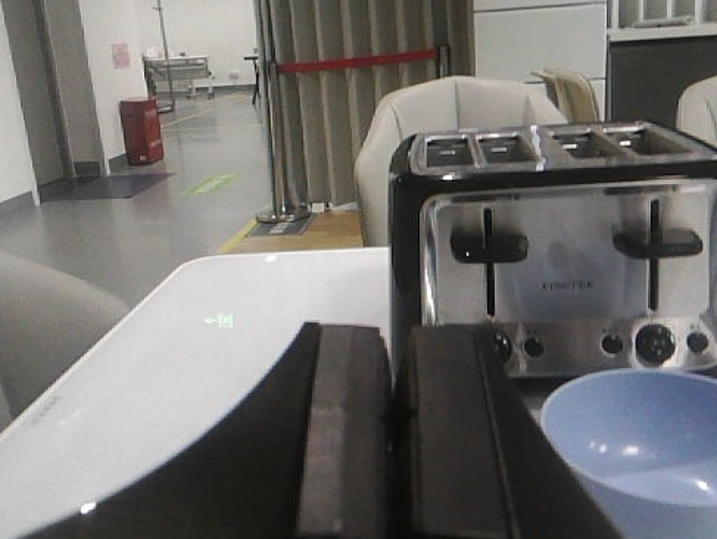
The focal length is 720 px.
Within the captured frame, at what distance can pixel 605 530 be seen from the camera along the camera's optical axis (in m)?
0.073

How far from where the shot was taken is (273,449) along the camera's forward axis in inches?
3.21

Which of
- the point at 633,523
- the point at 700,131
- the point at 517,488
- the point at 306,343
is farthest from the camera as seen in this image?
the point at 700,131

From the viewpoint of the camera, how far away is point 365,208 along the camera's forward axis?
1.510m

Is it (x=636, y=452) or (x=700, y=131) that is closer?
(x=636, y=452)

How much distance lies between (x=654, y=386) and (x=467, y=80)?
1.263 meters

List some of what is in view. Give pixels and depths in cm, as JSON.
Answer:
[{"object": "blue bowl", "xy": [670, 460], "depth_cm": 44.5}]

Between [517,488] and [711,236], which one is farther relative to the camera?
[711,236]

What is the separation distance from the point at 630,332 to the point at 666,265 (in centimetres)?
5.4

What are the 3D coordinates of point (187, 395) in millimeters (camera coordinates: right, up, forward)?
(-139, -102, 611)

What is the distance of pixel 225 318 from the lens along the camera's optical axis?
2.508 feet

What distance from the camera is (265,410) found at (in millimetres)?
89

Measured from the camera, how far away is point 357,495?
0.079m

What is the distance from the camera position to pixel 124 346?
2.361ft

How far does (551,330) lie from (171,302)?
460mm

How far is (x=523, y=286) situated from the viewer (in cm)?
52.2

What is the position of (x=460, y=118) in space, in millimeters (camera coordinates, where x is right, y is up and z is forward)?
(229, 340, 1598)

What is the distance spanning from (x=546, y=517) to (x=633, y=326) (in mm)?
481
